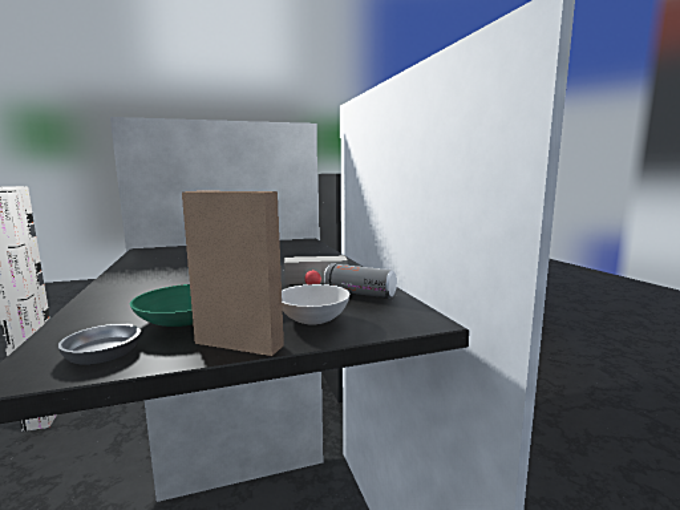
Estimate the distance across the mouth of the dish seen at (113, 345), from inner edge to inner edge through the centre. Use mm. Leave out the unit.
85

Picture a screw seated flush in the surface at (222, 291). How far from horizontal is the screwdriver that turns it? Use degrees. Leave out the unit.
0

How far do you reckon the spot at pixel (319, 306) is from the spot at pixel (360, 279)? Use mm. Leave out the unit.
175

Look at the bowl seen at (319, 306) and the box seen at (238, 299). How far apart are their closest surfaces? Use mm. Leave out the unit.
49

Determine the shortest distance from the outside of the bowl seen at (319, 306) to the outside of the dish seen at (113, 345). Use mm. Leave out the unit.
191

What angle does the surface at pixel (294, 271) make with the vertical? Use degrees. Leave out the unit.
0

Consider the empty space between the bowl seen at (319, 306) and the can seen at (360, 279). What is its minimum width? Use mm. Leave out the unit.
72

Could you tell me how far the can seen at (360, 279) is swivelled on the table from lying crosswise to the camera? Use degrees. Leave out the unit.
27

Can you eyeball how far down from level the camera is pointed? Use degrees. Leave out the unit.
12

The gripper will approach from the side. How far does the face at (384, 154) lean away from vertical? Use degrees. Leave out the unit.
0

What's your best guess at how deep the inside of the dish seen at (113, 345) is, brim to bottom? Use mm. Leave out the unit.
16

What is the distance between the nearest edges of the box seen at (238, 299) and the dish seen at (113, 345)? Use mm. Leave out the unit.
71

